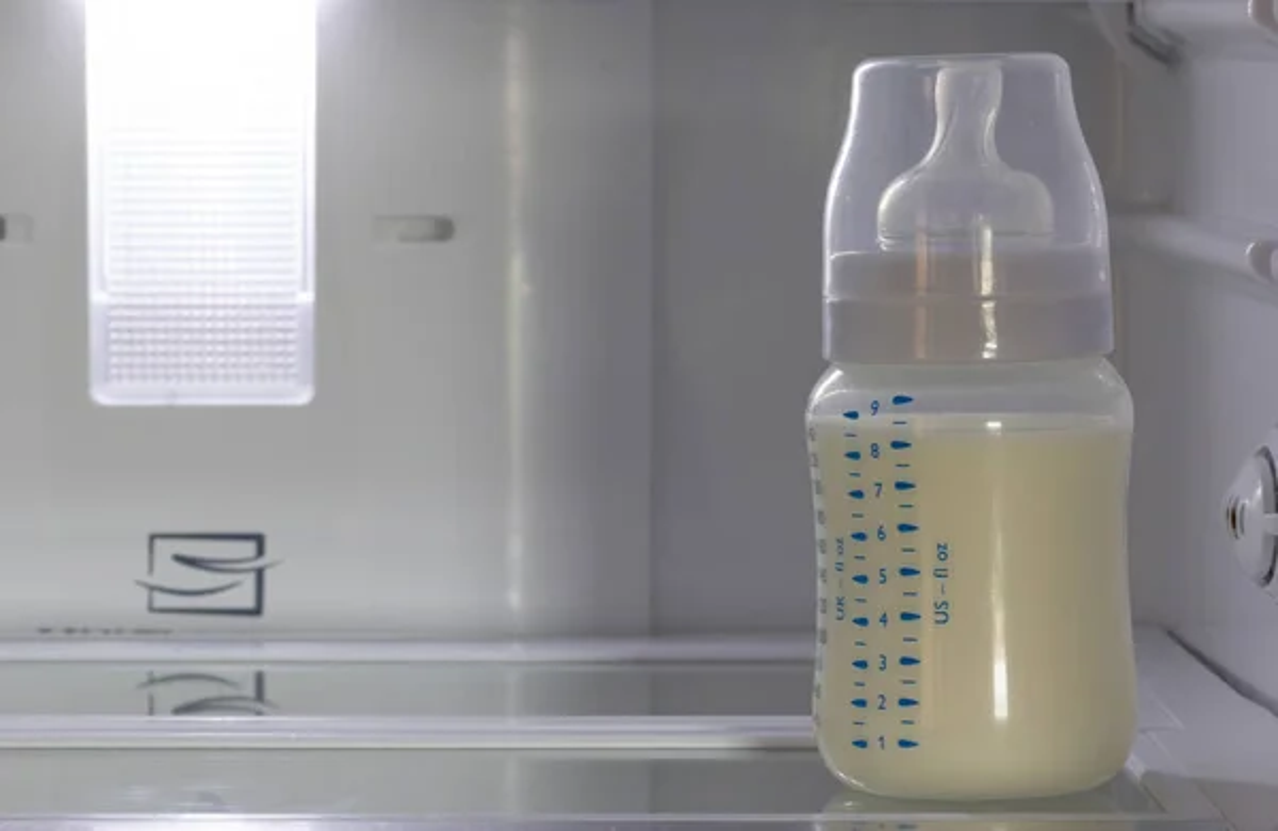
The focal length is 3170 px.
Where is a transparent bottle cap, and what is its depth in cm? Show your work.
Location: (965, 216)
Endpoints: (959, 56), (972, 361)
Size in pixels = √((972 - 959)² + (361 - 56)²) = 305 px
True size ≈ 6.8 cm
Depth = focal length × true size / size in pixels = 3170 × 6.8 / 305 = 70.7 cm
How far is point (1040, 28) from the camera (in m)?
0.911
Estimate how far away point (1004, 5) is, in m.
0.911
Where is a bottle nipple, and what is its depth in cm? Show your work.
Location: (965, 175)
Endpoints: (955, 246), (980, 62)
Size in pixels = √((980 - 955)² + (246 - 62)²) = 186 px
True size ≈ 4.2 cm
Depth = focal length × true size / size in pixels = 3170 × 4.2 / 186 = 71.6 cm
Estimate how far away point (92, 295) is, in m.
0.911
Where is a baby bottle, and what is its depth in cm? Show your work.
Location: (968, 440)
Endpoints: (961, 56), (974, 797)
Size in pixels = √((974 - 961)² + (797 - 56)²) = 741 px
True size ≈ 16.3 cm
Depth = focal length × true size / size in pixels = 3170 × 16.3 / 741 = 69.7 cm
